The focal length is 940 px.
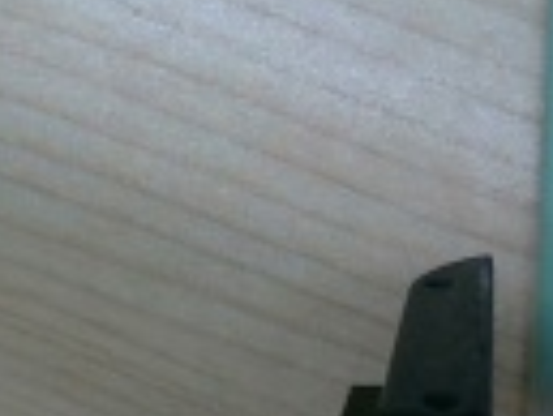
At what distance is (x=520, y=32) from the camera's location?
0.404 feet

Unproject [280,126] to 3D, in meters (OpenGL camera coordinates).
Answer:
(0.001, 0.011, -0.130)

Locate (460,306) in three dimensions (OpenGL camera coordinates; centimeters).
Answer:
(1.7, -0.9, -8.7)

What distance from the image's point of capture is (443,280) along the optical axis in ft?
0.31

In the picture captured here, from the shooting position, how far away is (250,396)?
0.13m

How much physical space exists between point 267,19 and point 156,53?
0.051 feet

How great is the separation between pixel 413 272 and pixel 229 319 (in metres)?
0.03

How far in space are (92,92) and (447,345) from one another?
0.236 feet

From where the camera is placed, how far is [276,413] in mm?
128

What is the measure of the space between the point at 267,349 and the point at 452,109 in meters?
0.04

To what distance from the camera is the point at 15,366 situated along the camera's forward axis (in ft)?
0.45

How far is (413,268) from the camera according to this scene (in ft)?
0.41

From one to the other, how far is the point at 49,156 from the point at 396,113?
0.05 meters

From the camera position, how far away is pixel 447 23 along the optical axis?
0.411ft

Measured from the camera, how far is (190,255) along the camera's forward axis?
0.13 m

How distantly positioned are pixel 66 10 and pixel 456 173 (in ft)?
0.18

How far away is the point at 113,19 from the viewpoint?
0.14m

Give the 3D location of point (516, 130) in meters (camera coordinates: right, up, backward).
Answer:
(0.032, 0.011, -0.122)
